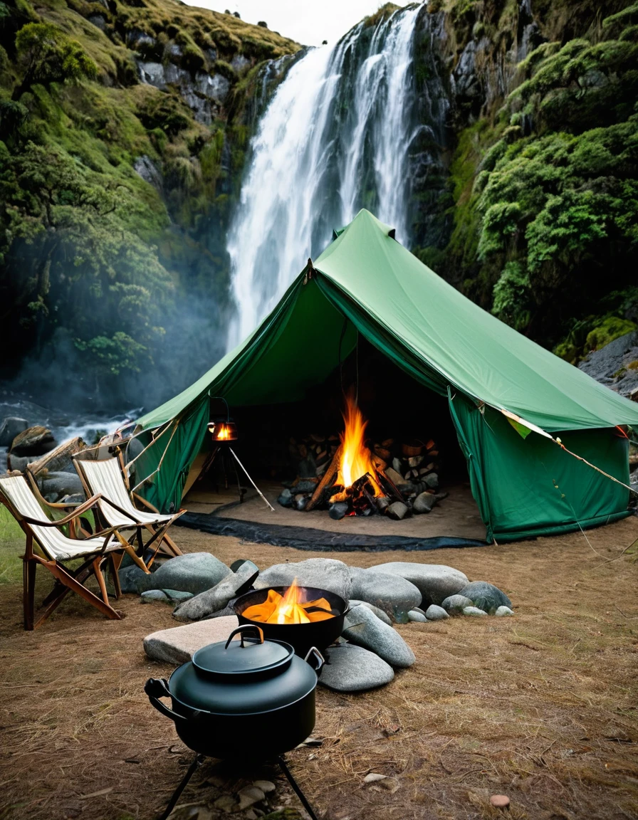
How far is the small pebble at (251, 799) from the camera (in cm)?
155.2
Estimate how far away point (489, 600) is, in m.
3.301
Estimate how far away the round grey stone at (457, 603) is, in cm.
322.3
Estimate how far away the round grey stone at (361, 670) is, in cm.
231.2
